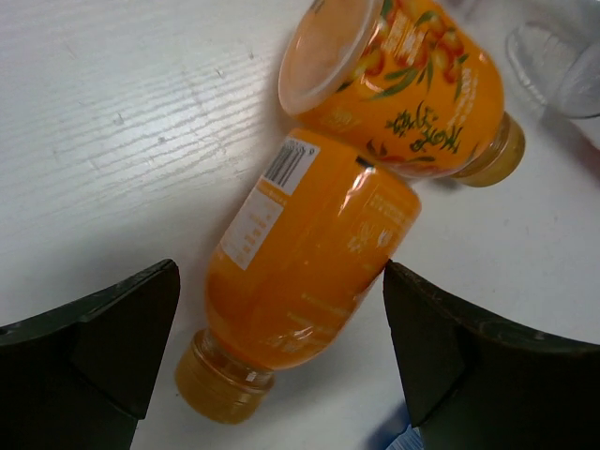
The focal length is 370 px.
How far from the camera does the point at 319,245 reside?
0.415 feet

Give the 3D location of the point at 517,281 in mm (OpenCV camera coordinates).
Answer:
(146, 35, 237)

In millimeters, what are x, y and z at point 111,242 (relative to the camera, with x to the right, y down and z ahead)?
(-83, 6, 167)

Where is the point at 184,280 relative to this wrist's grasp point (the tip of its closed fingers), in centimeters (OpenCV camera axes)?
(-4.7, 0.9, 2.9)

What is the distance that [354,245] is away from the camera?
12.8 cm

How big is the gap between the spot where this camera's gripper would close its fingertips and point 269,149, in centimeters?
6.5

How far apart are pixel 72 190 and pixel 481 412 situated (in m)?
0.169

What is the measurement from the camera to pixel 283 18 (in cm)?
17.7

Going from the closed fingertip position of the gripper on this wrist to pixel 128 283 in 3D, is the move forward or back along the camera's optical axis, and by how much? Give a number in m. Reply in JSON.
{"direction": "back", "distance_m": 0.034}

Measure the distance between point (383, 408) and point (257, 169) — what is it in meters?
0.159

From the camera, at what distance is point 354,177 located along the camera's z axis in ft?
0.411

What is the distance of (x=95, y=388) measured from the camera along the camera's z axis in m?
0.088

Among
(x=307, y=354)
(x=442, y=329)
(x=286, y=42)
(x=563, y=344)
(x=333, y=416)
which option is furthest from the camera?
(x=333, y=416)

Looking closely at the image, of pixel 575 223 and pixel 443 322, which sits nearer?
pixel 443 322

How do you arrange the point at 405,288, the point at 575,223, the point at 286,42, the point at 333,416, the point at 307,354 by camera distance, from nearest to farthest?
1. the point at 405,288
2. the point at 307,354
3. the point at 286,42
4. the point at 333,416
5. the point at 575,223

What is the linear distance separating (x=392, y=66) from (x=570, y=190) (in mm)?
196

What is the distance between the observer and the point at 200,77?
16.9 cm

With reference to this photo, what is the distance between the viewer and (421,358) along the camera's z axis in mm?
105

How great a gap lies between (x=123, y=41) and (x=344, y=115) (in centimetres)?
10.5

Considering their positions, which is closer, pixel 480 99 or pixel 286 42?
pixel 480 99

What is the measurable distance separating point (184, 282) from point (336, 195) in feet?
0.306

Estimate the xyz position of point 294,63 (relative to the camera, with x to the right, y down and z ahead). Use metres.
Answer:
(0.001, -0.069, 0.154)

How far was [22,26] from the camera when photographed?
14.9 cm

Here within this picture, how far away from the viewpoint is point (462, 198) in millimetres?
218

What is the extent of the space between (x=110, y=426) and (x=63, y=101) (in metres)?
0.132

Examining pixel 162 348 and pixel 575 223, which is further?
pixel 575 223

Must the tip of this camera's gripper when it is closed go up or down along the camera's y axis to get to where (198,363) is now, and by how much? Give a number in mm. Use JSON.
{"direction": "down", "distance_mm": 38}
